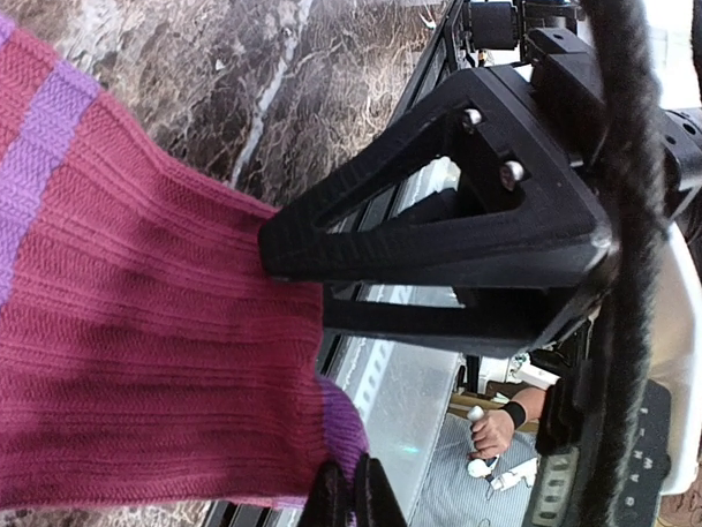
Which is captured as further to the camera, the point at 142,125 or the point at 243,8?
the point at 243,8

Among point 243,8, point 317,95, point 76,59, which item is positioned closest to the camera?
point 76,59

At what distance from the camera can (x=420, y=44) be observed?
280 mm

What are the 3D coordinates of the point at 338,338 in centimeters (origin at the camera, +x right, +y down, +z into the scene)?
(-0.7, 3.9, 20.5)

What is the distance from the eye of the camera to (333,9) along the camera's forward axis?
15.7 cm

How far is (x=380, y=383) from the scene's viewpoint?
267 mm

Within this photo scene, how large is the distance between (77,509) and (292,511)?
0.121 meters

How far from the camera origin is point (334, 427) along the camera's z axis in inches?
3.49

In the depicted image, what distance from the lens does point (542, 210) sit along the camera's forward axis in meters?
0.081

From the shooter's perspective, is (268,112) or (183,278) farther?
(268,112)

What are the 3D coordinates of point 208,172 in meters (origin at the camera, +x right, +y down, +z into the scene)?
(-0.041, -0.027, 0.108)

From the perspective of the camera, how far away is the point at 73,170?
60mm

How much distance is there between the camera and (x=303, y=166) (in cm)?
15.5

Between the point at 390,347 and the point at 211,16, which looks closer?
the point at 211,16

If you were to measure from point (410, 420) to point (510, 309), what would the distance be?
11.72 inches

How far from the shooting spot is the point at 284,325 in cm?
9.7

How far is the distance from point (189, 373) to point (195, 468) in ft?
0.077

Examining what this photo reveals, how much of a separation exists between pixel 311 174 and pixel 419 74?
0.586ft

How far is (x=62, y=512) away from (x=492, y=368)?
96.9cm

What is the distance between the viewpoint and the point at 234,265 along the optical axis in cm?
9.4

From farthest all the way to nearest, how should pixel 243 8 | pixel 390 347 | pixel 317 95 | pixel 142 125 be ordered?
pixel 390 347, pixel 317 95, pixel 243 8, pixel 142 125

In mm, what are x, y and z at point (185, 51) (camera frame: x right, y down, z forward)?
(-45, -58, 91)

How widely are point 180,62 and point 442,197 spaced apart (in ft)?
0.325
